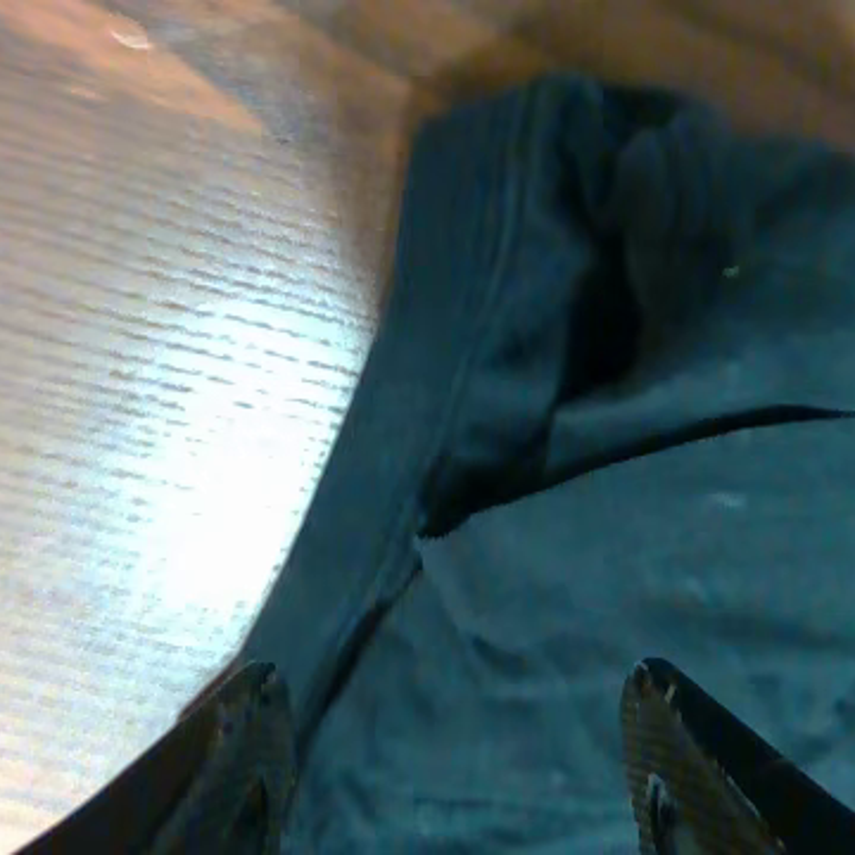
Query: How much do the fingers need to go left or right to get in line with the fabric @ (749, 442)?
Options: left 6.1 centimetres | right 6.1 centimetres
Result: right 6.1 centimetres
Query: How far away does the fabric sit from the point where this was shot?
Options: 9.6 centimetres | 25.9 centimetres | 15.8 centimetres | 42.6 centimetres
Result: 15.8 centimetres
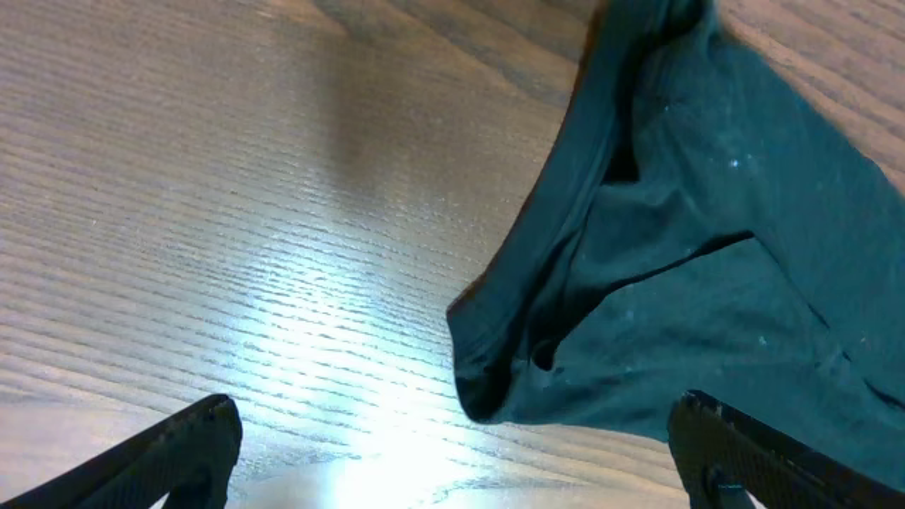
Query: How much do the fingers need to go left or right to get in line with the fabric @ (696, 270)?
Options: left 11.9 centimetres | right 11.9 centimetres
Result: right 11.9 centimetres
Query: How far away does the fabric sit from the point where this was shot?
Options: 22.5 centimetres | 31.7 centimetres
Result: 22.5 centimetres
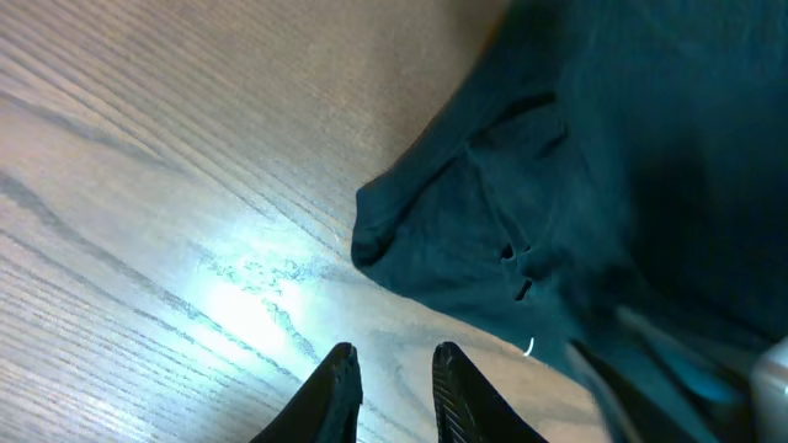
Query: How much do the fingers need to go left or right to get in line with the fabric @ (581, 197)?
Options: left 11.7 centimetres | right 11.7 centimetres
Result: right 11.7 centimetres
Query: How far away does the fabric sit from the point where this was shot?
Options: 40.5 centimetres | 25.2 centimetres
Result: 25.2 centimetres
